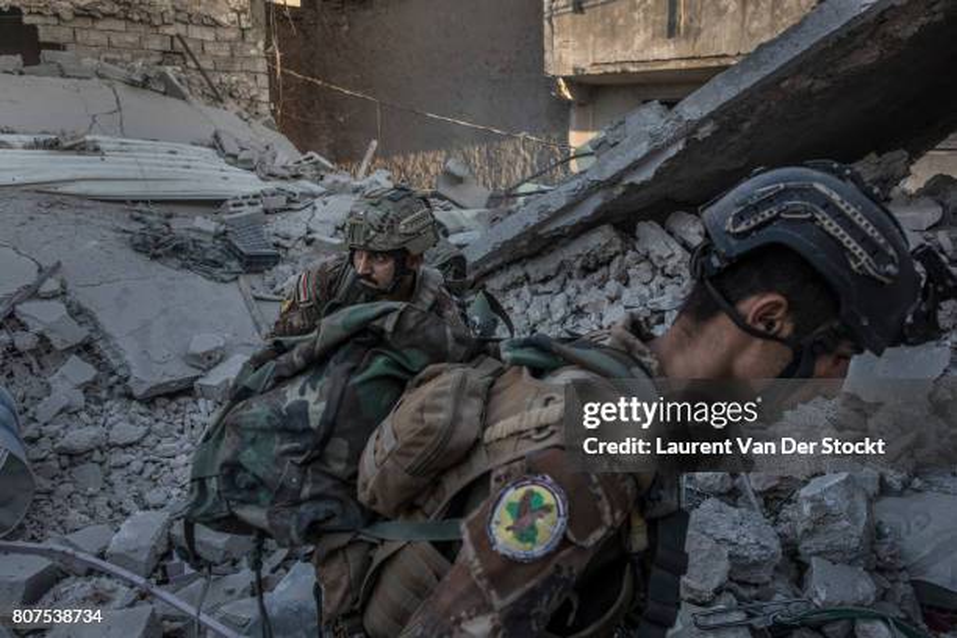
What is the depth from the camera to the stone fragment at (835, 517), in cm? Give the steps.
Edge pixels: (842, 472), (842, 562)
True size parallel to the image plane ≈ 33.4 cm
Size in pixels = 562 - 472 = 90 px
Focal length ≈ 750 px
Depth = focal length · true size / size in pixels = 750 · 33.4 / 90 = 278.3 cm
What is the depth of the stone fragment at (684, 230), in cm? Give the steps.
Edge pixels: (670, 214), (701, 240)
True size parallel to the image plane ≈ 25.2 cm
Size in pixels = √((701 - 670)² + (240 - 214)²) = 40 px
Depth = focal length · true size / size in pixels = 750 · 25.2 / 40 = 472.5 cm
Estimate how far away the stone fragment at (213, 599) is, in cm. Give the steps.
Edge pixels: (157, 604), (250, 586)
True size parallel to the image plane ≈ 38.2 cm
Size in pixels = √((250 - 157)² + (604 - 586)²) = 95 px
Depth = focal length · true size / size in pixels = 750 · 38.2 / 95 = 301.6 cm
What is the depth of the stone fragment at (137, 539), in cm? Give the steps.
Edge pixels: (162, 510), (131, 572)
True size parallel to the image plane ≈ 30.1 cm
Size in pixels = √((162 - 131)² + (572 - 510)²) = 69 px
Depth = focal length · true size / size in pixels = 750 · 30.1 / 69 = 327.2 cm
